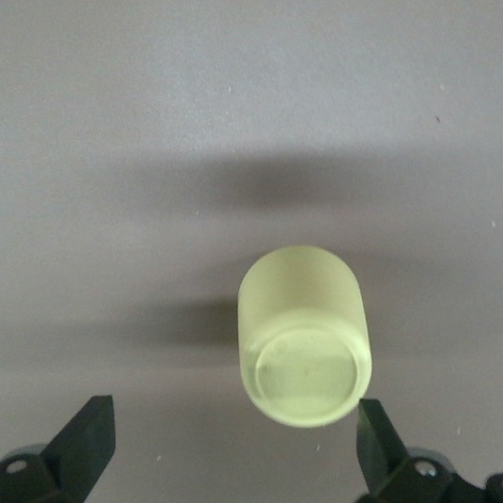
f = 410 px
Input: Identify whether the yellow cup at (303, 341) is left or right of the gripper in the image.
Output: right
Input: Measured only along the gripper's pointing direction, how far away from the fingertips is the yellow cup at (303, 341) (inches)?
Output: about 0.4 in
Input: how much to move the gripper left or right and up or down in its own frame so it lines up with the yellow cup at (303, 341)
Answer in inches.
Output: right 1.0 in / up 1.0 in
